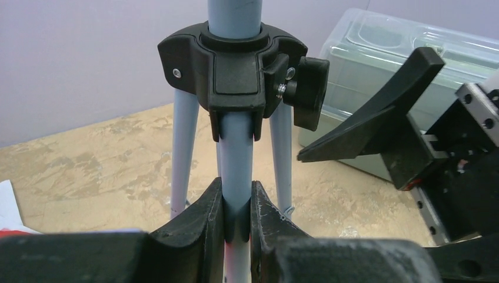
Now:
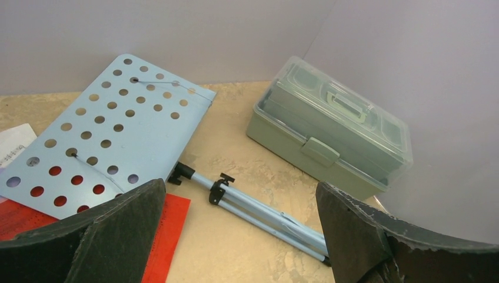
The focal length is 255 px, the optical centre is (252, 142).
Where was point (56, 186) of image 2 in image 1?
out of view
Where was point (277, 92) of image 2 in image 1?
[338, 67]
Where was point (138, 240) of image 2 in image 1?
on the gripper
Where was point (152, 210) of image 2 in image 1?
on the gripper
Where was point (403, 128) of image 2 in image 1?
out of view
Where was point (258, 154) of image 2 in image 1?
[323, 171]
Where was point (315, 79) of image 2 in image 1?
[397, 32]
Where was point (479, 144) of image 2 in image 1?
out of view
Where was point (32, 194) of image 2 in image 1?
out of view
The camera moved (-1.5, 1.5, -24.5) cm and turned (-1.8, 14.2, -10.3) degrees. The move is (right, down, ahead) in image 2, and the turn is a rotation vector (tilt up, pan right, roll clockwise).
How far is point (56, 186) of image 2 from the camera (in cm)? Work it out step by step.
Match in image 1: out of view, so can't triangulate
Depth by eye ~ 45.3 cm
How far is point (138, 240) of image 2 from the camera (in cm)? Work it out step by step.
Match in image 1: it moves with the camera, so can't triangulate
Depth by eye ~ 11.2 cm
